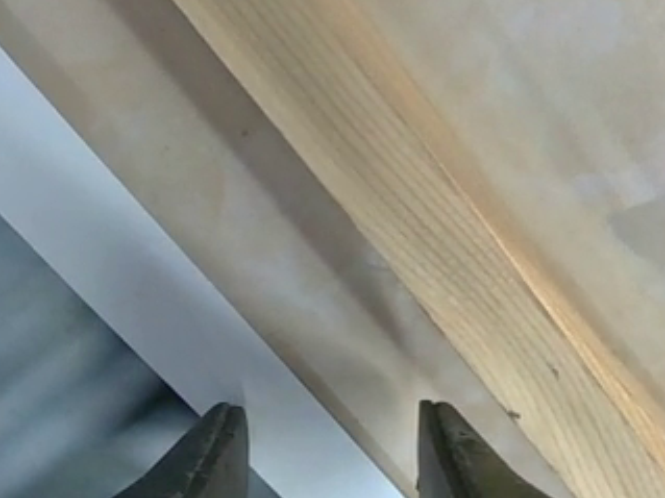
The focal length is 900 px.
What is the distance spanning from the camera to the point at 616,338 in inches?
6.35

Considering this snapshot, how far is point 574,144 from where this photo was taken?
5.85 inches

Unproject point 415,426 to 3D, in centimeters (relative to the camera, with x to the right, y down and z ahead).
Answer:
(1.5, 3.2, 16.1)

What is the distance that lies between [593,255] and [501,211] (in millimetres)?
19

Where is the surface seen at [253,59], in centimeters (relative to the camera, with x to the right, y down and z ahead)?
(-1.2, -2.8, 13.5)

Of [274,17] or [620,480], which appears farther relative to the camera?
[620,480]

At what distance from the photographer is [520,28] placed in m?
0.14

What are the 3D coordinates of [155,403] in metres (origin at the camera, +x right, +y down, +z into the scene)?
(-0.029, 0.026, 0.148)

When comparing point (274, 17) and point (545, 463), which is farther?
point (545, 463)

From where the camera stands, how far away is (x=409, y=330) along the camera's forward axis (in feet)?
0.51

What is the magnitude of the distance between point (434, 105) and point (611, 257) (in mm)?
42

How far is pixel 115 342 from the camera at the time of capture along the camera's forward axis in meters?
0.14

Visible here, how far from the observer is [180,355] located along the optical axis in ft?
0.48

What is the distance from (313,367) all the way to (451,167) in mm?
41

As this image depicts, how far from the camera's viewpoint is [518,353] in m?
0.16

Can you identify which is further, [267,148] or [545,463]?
[545,463]

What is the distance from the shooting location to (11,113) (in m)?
0.13

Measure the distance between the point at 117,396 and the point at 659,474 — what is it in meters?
0.10

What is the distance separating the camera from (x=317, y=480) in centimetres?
15.9

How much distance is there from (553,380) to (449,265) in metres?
0.03

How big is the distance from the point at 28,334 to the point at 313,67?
2.39 inches
